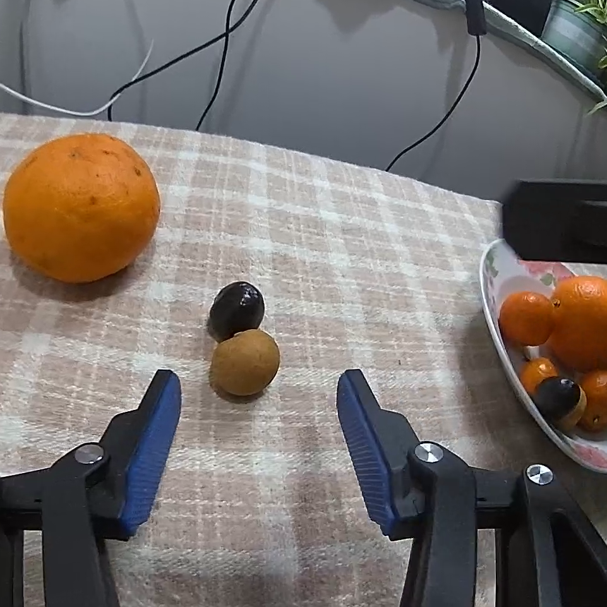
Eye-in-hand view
### What's the distance between the large orange at <83, 202> and the small dark fruit at <237, 311>? Use centimetres. Format: JSON
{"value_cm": 7}

### Quick check: the small brown fruit at <244, 362> wider than 1 centimeter? Format: JSON
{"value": true}

### Which is the more faraway one, the small dark fruit at <237, 311> or the large orange at <83, 202>? Format: JSON
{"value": "small dark fruit"}

